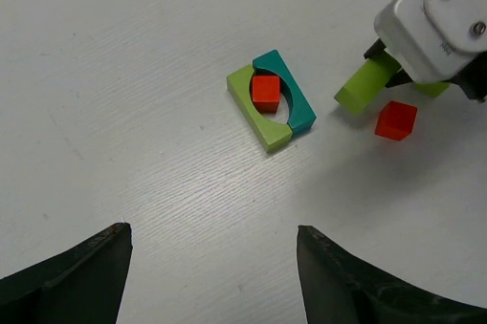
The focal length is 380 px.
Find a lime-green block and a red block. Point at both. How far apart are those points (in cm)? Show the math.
Lime-green block: pixel (373, 75), depth ≈ 30.3 cm
Red block: pixel (397, 118), depth ≈ 32.6 cm
Difference across the image ≈ 4.3 cm
Depth difference = 32.6 - 30.3 = 2.3 cm
Total distance = √(difference across the image² + depth difference²) = √(4.3² + 2.3²) = 4.9 cm
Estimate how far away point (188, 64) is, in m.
0.370
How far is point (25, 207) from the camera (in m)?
0.352
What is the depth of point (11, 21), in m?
0.387
